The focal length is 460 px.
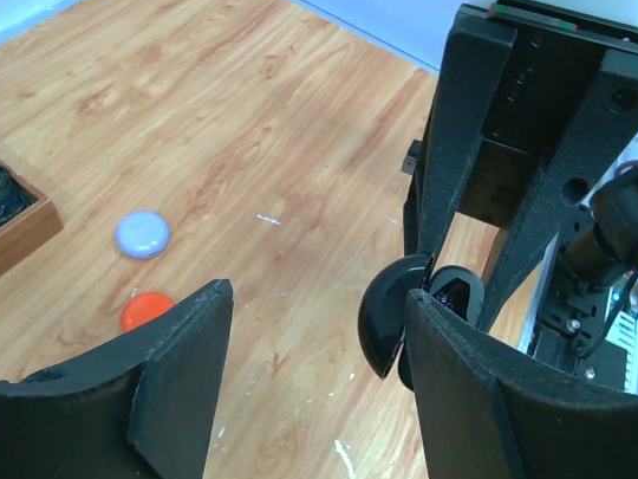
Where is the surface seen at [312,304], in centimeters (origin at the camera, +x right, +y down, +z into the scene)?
(-0.7, 6.5, 46.1)

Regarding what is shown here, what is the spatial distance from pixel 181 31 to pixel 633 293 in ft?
2.221

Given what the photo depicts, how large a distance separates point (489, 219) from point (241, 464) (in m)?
0.285

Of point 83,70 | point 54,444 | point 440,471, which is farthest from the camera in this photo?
point 83,70

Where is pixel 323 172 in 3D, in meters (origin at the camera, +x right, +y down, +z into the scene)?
(0.005, -0.081, 0.556)

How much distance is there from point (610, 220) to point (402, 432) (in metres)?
0.292

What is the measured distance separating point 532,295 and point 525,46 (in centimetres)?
42.4

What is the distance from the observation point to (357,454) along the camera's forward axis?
39.5 centimetres

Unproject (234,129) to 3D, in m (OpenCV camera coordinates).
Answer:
(-0.104, -0.135, 0.564)

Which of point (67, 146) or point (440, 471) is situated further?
point (67, 146)

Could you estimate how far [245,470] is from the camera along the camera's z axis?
0.372 meters

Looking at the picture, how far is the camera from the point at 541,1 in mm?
155

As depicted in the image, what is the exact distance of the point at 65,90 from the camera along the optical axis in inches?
21.43

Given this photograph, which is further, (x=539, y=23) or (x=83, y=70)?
(x=83, y=70)

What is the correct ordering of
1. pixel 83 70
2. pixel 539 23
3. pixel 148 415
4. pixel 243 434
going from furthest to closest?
pixel 83 70, pixel 243 434, pixel 539 23, pixel 148 415

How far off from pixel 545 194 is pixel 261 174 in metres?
0.404

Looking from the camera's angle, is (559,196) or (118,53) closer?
(559,196)

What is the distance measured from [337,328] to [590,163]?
0.325m

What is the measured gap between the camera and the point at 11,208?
0.401m

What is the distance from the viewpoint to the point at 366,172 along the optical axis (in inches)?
22.42

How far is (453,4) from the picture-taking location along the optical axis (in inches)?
28.00

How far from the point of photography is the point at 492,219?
0.220 meters

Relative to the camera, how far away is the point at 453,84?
0.531 feet
